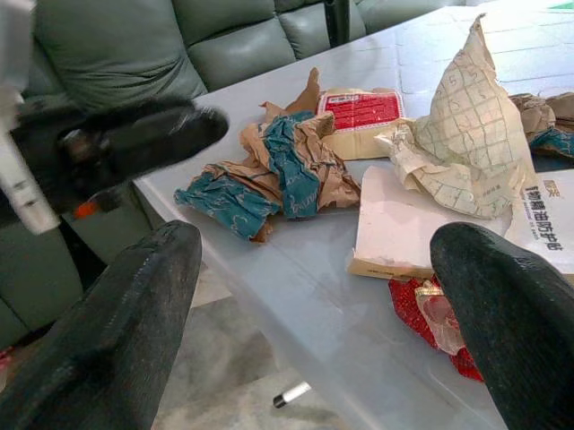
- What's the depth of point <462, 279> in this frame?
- 0.086 meters.
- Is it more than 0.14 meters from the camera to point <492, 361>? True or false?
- False.
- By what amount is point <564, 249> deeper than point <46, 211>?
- 0.029 meters.
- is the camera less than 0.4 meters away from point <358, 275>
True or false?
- True.
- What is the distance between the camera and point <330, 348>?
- 0.187 meters.
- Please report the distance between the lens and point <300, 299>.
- 0.215 meters.
